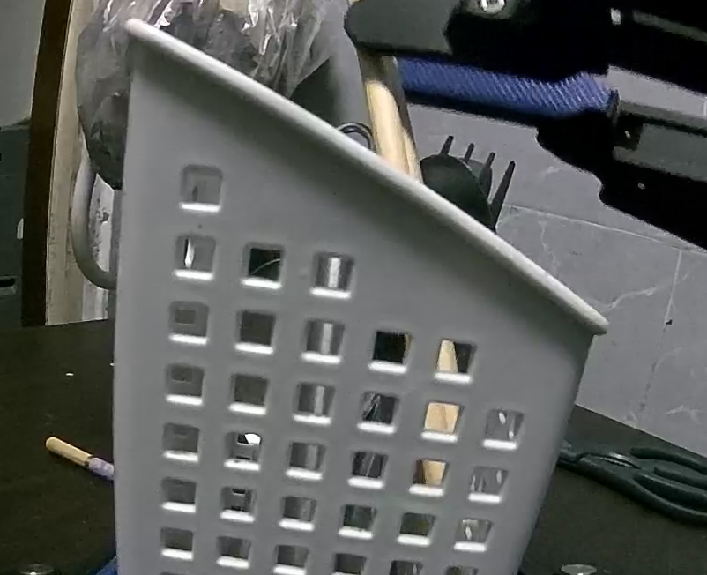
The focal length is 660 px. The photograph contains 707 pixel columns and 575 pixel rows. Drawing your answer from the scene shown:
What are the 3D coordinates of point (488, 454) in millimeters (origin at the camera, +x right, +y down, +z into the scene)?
(20, 24, 91)

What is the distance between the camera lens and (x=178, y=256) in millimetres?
86

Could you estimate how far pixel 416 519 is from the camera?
9.7 cm

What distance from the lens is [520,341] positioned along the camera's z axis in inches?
3.46

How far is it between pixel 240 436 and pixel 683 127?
4.95 inches

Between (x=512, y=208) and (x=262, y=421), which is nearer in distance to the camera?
(x=262, y=421)

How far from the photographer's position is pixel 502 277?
3.40 inches

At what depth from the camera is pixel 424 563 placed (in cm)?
9.5

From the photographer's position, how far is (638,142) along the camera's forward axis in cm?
14.6

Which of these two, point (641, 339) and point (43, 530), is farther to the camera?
point (641, 339)

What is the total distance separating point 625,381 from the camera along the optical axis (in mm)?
482

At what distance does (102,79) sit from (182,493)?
0.461 m

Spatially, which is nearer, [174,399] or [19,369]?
[174,399]

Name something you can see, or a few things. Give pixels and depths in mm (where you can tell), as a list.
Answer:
- grey perforated utensil holder (301, 391): 92 mm
- black fork (482, 183)

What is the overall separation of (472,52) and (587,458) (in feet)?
1.016

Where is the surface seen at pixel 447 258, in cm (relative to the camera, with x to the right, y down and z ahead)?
(1.2, -0.4, 8.6)

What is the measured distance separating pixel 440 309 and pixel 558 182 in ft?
1.510

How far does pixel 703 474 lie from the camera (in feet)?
1.216
